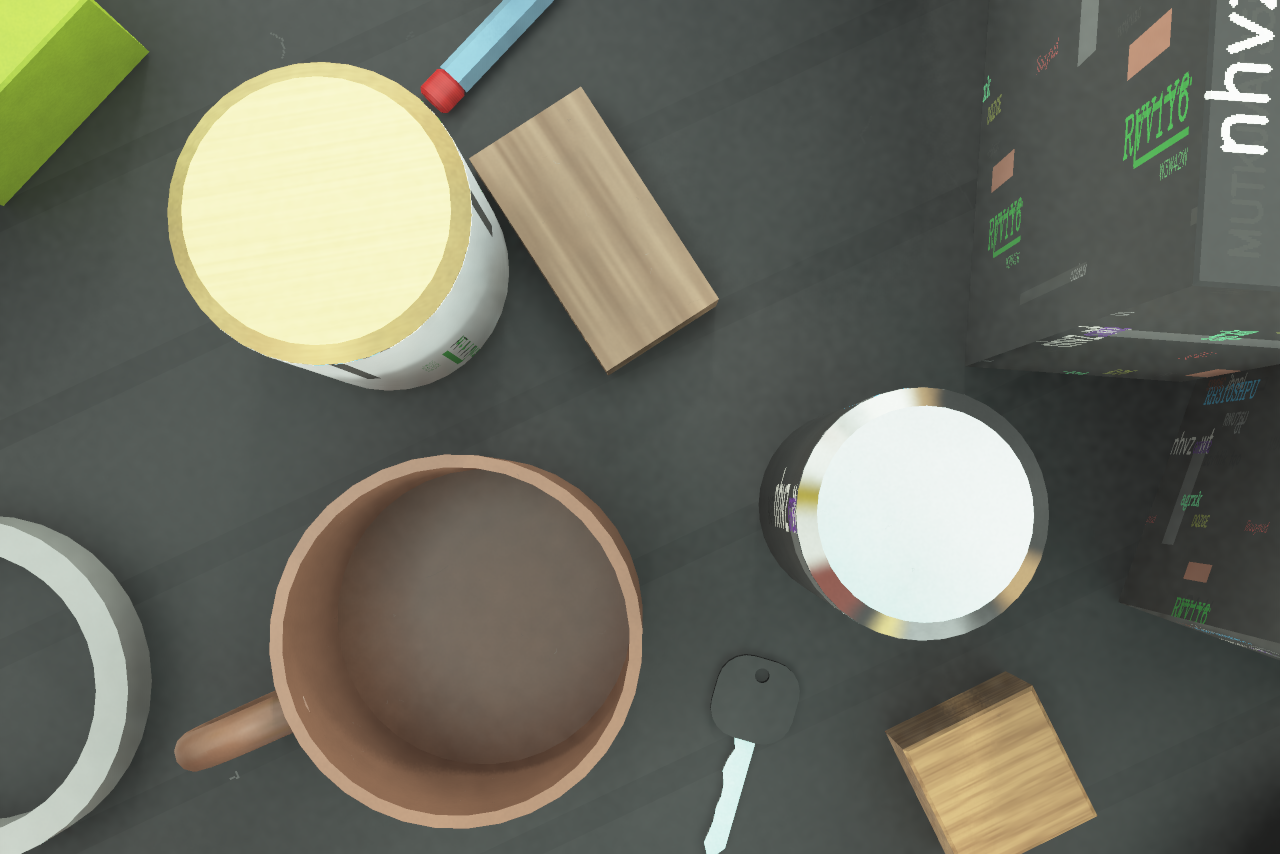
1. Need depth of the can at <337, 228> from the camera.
Approx. 40.1 centimetres
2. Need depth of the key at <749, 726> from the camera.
Approx. 51.6 centimetres
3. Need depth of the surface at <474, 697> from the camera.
Approx. 51.5 centimetres
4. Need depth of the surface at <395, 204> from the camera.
Approx. 40.1 centimetres
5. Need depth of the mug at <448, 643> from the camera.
Approx. 51.6 centimetres
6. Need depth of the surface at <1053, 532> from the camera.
Approx. 52.1 centimetres
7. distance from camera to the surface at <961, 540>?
Approx. 38.7 centimetres
